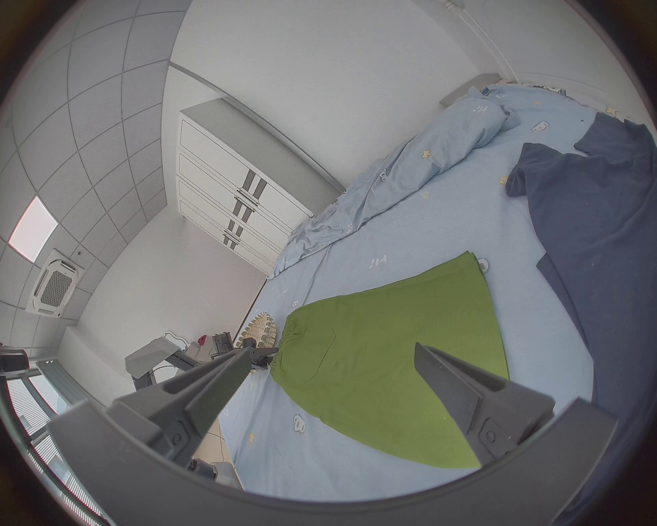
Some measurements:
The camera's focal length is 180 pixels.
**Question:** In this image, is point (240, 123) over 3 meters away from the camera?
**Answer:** No

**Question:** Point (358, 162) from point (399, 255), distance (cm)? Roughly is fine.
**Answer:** About 140 centimeters

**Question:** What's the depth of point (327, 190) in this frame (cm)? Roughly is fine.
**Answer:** About 164 centimeters

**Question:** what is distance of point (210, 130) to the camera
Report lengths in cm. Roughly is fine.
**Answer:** About 105 centimeters

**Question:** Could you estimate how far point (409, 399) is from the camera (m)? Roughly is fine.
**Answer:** About 0.18 meters

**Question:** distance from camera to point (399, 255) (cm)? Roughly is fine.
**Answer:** About 39 centimeters

